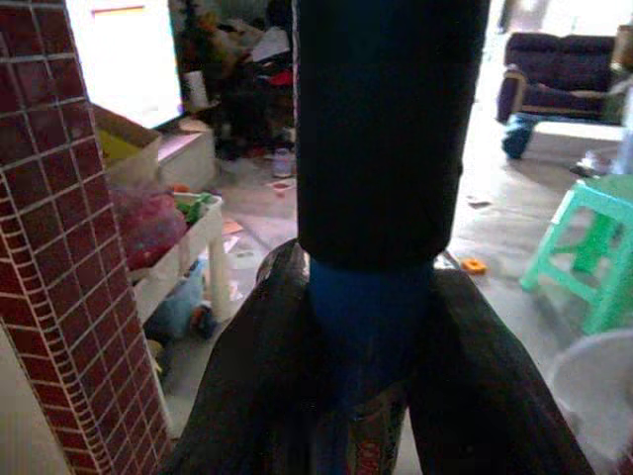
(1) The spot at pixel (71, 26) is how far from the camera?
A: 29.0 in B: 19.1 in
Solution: B
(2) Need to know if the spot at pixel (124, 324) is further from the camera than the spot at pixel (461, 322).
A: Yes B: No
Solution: A
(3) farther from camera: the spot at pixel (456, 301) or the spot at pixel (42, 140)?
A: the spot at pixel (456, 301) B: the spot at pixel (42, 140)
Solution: B
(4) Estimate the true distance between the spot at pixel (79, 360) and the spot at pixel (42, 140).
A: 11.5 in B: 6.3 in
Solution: A
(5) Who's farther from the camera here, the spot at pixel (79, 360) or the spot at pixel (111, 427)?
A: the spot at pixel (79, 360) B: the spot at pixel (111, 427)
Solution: B
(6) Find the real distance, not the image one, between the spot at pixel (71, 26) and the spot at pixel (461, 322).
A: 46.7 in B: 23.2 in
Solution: B
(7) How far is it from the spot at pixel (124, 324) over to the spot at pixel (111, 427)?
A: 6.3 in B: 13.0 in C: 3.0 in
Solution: A
